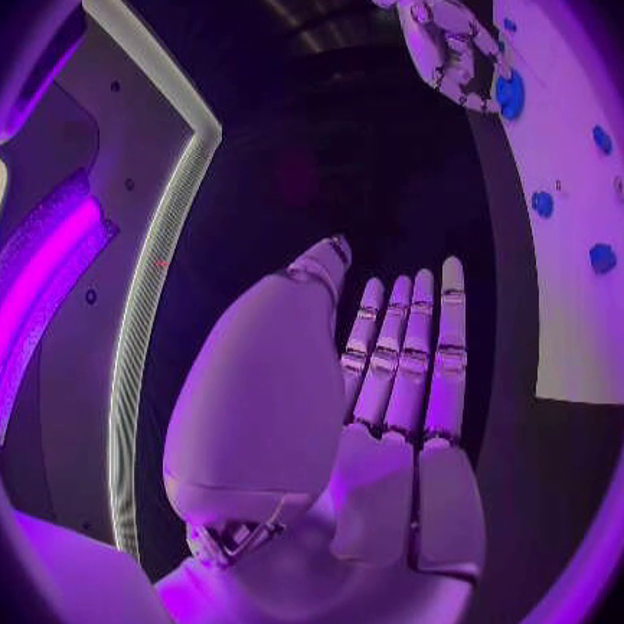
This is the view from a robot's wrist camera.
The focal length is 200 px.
Going straight from the surface at [175, 219] to the surface at [156, 198] covers 9.0 in.
When the surface at [186, 202] and the surface at [177, 281] are compared by distance to the camera, the closer is the surface at [177, 281].
The direct distance between the surface at [156, 281] and the surface at [177, 234] works out to 12.9 in.
The camera's distance to the surface at [177, 234] comes out to 47.8 in.
The photo places the surface at [195, 175] at a depth of 50.4 in.
Relative to the camera, the surface at [175, 219] sits at a depth of 47.2 in.
The Euclidean distance from the surface at [186, 202] to the surface at [177, 281] measures 22.5 in.
